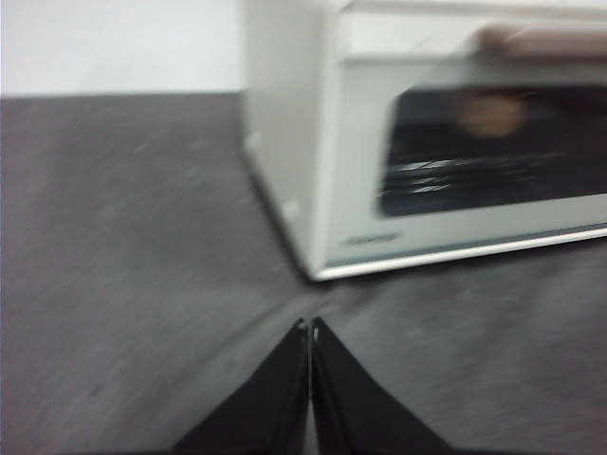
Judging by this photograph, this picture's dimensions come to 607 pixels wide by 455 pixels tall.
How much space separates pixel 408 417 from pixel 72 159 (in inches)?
18.92

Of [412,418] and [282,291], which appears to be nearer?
[412,418]

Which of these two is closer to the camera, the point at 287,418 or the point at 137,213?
the point at 287,418

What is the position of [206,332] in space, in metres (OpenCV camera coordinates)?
(-0.068, 0.068, 0.281)

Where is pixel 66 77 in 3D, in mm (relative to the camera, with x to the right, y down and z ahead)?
(-342, -212, 607)

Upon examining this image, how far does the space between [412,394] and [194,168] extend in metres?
0.325

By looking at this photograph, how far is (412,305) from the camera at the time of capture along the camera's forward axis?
316 millimetres

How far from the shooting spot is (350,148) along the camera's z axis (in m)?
0.242

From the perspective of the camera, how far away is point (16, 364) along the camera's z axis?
0.250 m

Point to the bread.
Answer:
(491, 115)

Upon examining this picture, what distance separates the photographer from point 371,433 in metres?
0.069

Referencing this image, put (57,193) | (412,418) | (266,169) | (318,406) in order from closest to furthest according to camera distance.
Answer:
1. (412,418)
2. (318,406)
3. (266,169)
4. (57,193)

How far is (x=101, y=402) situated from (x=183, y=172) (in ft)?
0.878

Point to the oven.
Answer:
(426, 151)

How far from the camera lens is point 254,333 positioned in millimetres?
283

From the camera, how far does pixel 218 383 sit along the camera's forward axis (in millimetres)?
251

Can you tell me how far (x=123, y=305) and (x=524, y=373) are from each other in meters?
0.266

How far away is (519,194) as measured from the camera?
311mm

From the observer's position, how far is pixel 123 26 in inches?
23.28
